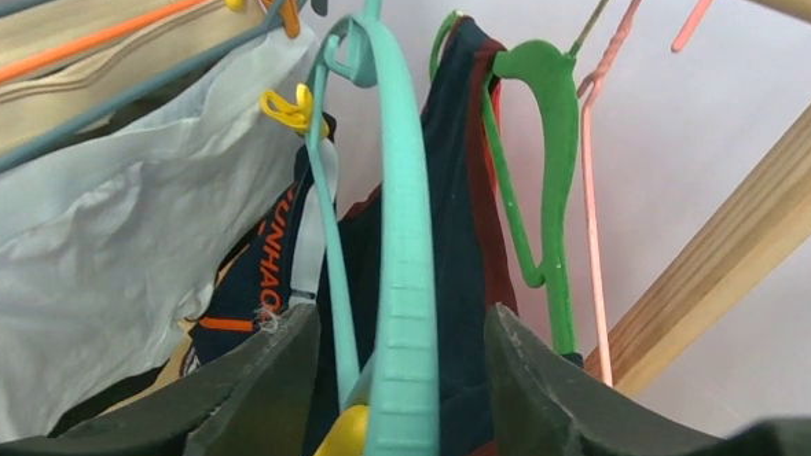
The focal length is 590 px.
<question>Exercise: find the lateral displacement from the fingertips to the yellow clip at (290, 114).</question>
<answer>Left 9.1 cm</answer>
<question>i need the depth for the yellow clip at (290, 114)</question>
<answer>Approximately 42.3 cm</answer>
